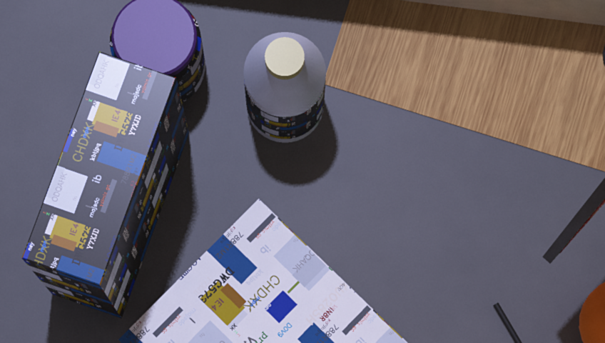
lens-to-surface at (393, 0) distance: 182 centimeters
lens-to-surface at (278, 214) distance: 179 centimeters
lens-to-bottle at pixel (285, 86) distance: 166 centimeters
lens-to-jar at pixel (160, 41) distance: 171 centimeters
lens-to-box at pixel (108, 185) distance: 159 centimeters
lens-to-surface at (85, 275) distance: 157 centimeters
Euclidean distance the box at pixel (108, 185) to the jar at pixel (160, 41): 17 centimeters
